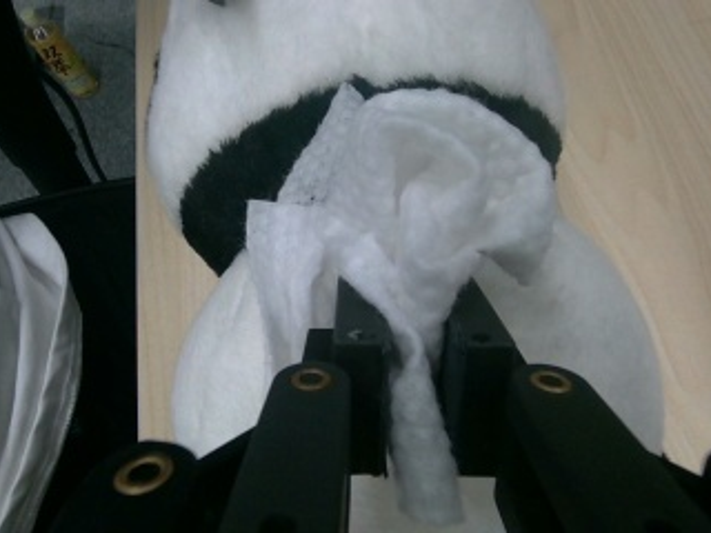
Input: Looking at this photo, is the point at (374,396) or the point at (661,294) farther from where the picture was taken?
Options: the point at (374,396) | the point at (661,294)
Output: the point at (661,294)
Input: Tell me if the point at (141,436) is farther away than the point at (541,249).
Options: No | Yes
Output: Yes
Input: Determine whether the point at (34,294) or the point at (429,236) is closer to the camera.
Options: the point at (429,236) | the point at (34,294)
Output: the point at (429,236)
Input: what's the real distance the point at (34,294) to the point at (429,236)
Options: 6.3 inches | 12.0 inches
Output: 12.0 inches
